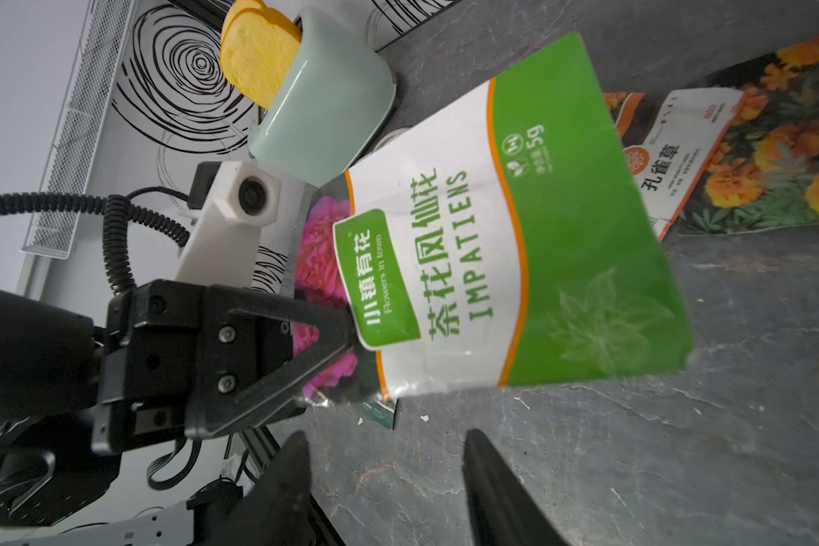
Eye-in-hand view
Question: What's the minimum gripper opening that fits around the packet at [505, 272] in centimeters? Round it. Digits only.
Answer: 11

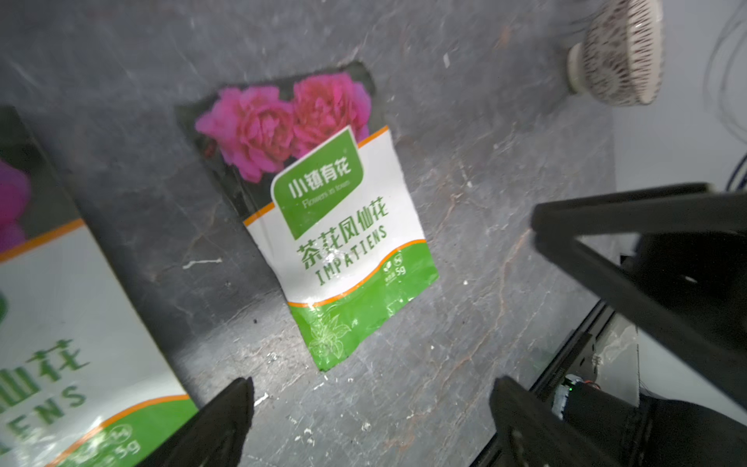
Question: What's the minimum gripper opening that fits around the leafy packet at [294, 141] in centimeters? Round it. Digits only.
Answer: 10

